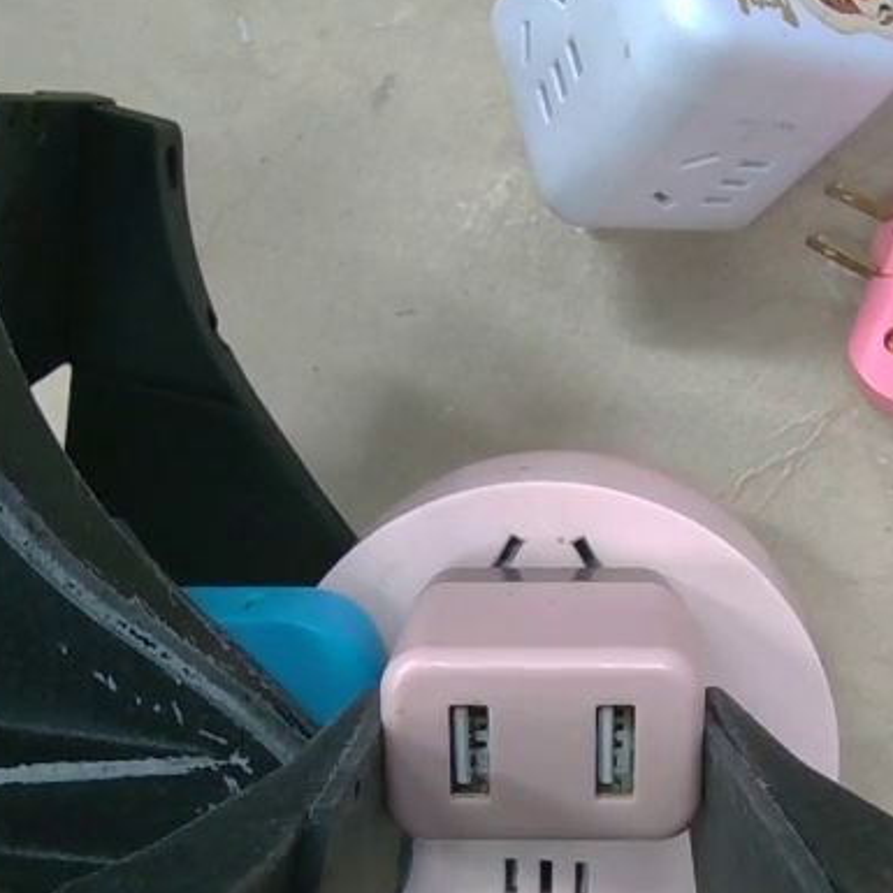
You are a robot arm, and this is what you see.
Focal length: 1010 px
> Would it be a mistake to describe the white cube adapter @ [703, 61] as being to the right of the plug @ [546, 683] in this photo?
no
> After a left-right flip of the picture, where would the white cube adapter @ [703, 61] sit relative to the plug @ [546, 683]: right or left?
left
